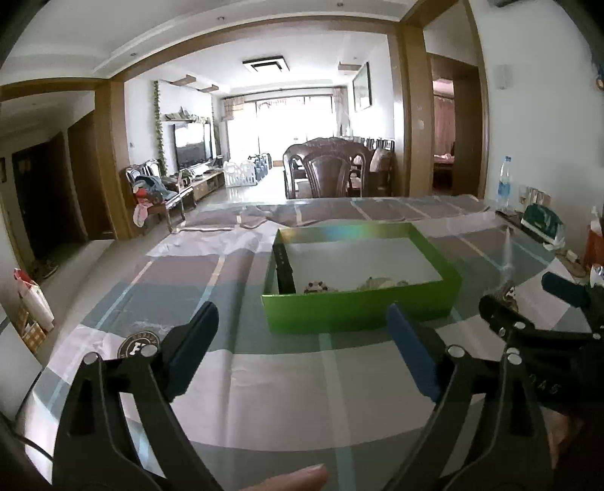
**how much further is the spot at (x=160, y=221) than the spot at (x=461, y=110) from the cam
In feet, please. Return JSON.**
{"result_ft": 2.5}

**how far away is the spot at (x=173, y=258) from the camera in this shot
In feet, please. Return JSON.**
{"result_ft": 1.7}

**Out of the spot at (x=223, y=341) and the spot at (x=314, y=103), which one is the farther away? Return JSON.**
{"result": "spot at (x=314, y=103)"}

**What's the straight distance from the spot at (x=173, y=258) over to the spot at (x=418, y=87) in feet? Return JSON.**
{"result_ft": 8.2}

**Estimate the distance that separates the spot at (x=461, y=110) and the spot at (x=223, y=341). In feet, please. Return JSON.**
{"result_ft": 12.3}

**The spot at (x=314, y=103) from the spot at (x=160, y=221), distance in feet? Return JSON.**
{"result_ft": 14.5}

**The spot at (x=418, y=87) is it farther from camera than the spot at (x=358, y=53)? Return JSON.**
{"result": false}

